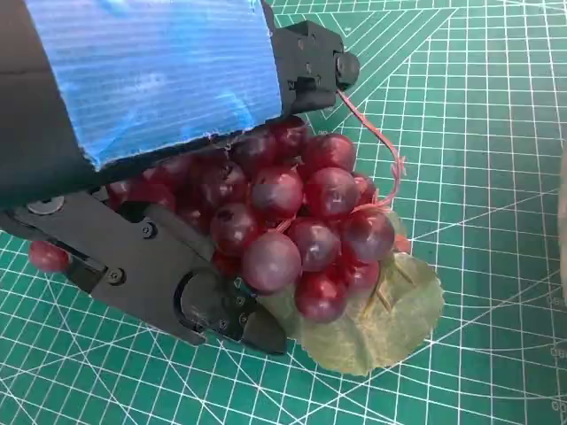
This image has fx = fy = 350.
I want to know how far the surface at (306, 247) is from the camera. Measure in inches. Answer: 3.9 in
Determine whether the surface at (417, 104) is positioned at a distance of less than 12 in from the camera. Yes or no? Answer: yes
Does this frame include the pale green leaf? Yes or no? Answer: yes
